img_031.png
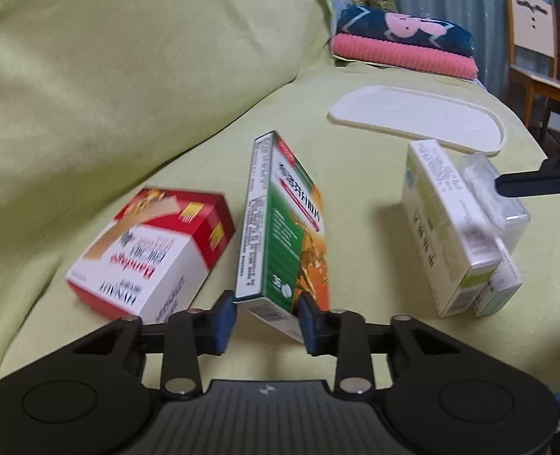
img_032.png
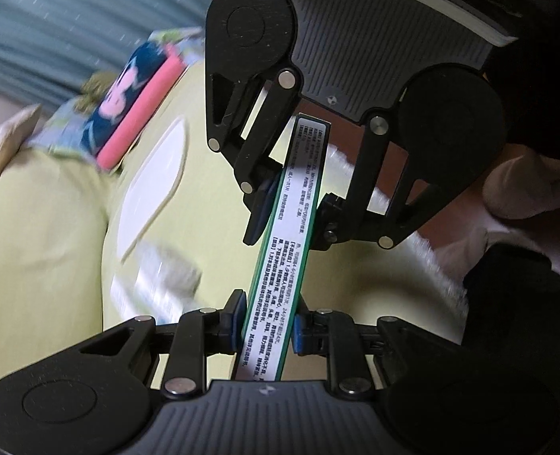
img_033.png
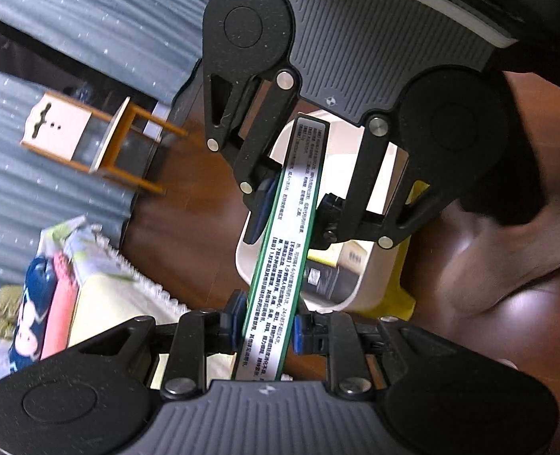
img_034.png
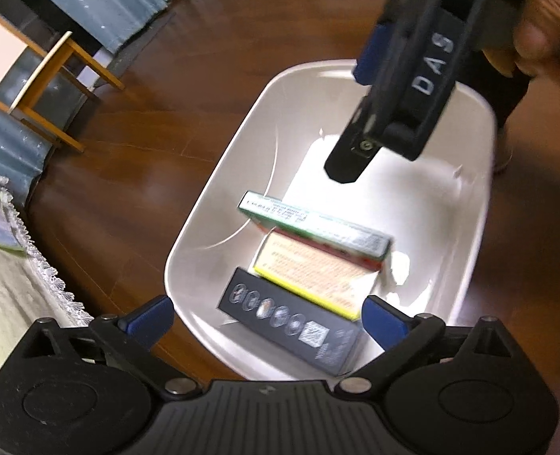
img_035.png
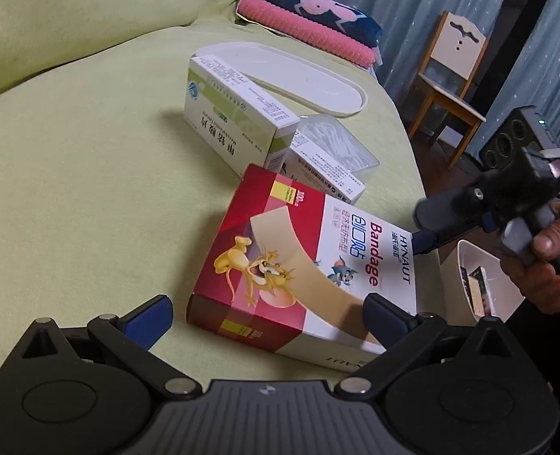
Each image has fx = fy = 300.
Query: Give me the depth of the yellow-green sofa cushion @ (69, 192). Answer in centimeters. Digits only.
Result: 19
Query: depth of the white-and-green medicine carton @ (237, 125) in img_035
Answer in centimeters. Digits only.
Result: 23
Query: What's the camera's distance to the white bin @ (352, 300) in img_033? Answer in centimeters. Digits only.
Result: 31
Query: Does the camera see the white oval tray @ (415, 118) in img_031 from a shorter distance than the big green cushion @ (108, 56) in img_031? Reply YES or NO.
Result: NO.
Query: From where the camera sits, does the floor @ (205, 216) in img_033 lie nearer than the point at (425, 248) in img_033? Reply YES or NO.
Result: NO.
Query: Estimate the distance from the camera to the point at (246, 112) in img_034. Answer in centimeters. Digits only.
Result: 72
